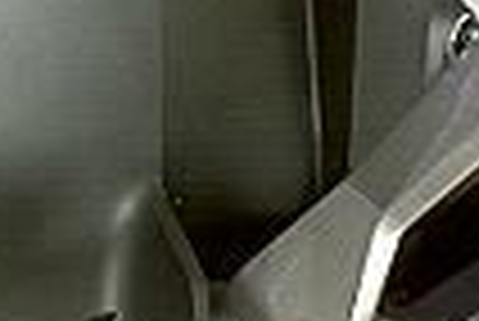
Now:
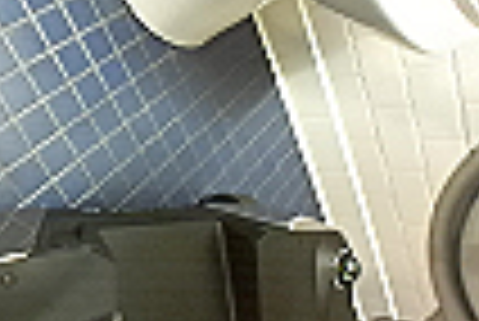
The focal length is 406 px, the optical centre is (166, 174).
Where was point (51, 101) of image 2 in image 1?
out of view
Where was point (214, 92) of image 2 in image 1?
out of view
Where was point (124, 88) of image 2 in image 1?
out of view
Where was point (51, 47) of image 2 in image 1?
out of view
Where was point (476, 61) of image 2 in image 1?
out of view
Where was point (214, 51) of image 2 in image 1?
out of view
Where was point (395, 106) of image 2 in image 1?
out of view
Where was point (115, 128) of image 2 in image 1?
out of view
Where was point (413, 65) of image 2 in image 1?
out of view
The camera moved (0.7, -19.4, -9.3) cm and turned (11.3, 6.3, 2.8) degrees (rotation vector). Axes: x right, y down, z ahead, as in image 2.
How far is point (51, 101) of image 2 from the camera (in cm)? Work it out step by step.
In image 1: out of view, so can't triangulate
Depth by eye ~ 58.4 cm
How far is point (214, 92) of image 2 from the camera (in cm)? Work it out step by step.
In image 1: out of view, so can't triangulate
Depth by eye ~ 79.4 cm
